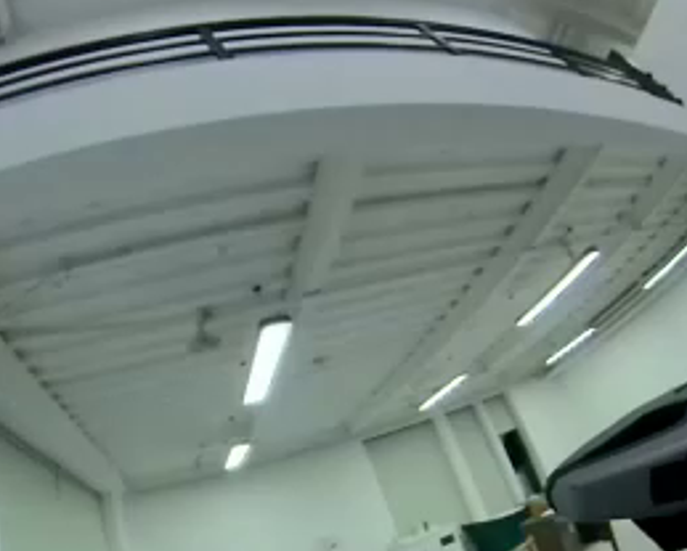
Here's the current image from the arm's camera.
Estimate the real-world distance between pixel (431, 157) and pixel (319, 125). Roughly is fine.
101 cm
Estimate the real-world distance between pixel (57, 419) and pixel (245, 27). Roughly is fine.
317 cm
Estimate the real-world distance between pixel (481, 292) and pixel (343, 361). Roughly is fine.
142 cm
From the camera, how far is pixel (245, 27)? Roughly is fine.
234 cm
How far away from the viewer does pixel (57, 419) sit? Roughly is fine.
250 cm
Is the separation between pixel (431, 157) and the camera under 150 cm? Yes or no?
No
